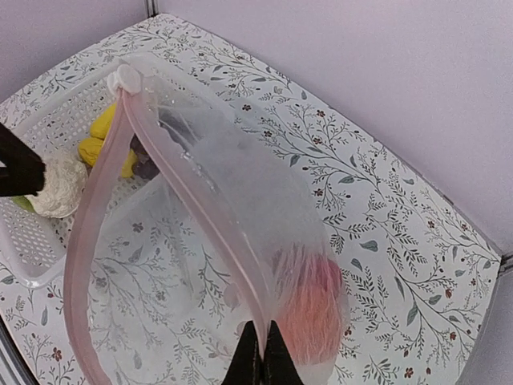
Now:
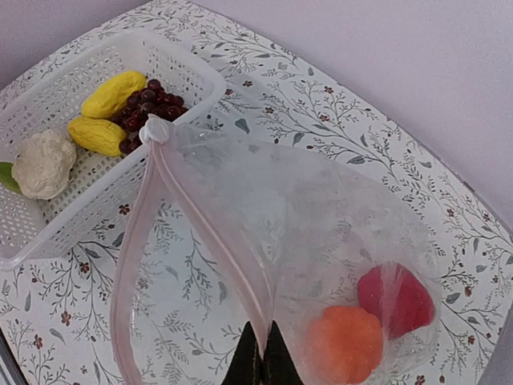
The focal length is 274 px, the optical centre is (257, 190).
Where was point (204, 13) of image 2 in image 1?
[201, 33]
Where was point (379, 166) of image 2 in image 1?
[367, 184]
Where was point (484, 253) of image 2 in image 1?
[462, 259]
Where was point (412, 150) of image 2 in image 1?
[396, 168]
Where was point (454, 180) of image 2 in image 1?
[434, 194]
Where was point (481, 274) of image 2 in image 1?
[460, 278]
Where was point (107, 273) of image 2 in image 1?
[125, 288]
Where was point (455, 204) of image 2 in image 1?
[435, 216]
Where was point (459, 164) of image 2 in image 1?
[439, 179]
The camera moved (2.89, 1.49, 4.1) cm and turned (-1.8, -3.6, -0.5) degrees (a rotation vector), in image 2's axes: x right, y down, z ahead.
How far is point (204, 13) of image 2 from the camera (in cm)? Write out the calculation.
Match in image 1: (201, 33)
Lens distortion: too large to triangulate
Estimated depth ≈ 58.5 cm
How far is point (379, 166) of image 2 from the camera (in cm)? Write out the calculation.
Match in image 1: (367, 184)
Lens distortion: too large to triangulate
Estimated depth ≈ 38.9 cm
